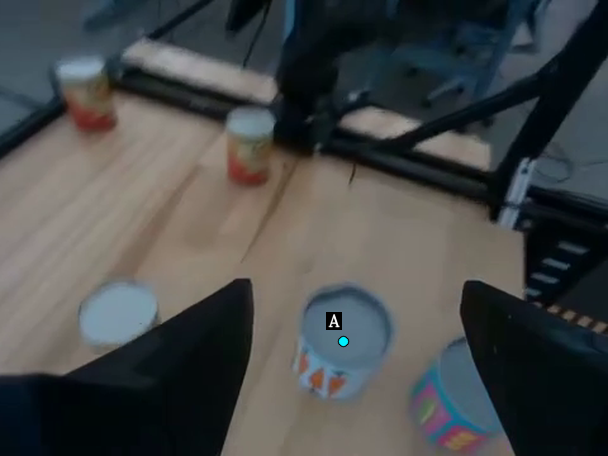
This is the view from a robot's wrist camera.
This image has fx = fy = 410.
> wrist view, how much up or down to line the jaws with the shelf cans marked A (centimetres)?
Down by 10.9 centimetres
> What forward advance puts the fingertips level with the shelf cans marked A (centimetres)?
13.9 centimetres
